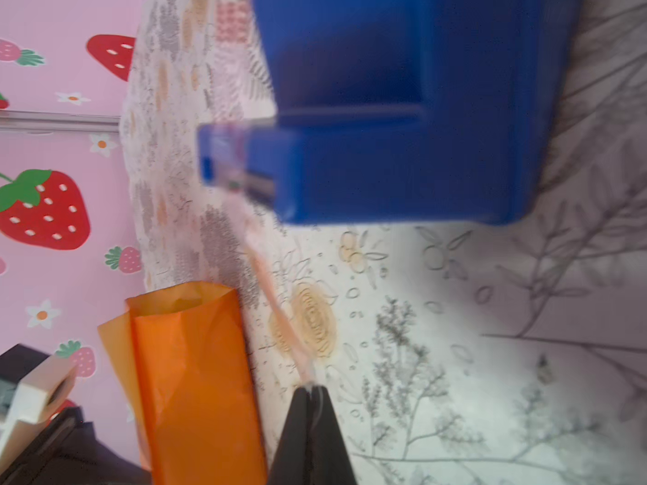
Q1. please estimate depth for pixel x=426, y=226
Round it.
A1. Its depth is about 11 centimeters.

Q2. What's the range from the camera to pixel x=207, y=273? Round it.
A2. The camera is 31 centimeters from pixel x=207, y=273.

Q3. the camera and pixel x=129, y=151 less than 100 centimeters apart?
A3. yes

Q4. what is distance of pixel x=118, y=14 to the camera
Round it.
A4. Roughly 44 centimeters.

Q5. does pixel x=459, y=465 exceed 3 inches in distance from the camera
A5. yes

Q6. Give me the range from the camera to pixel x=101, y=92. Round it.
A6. About 64 centimeters from the camera.

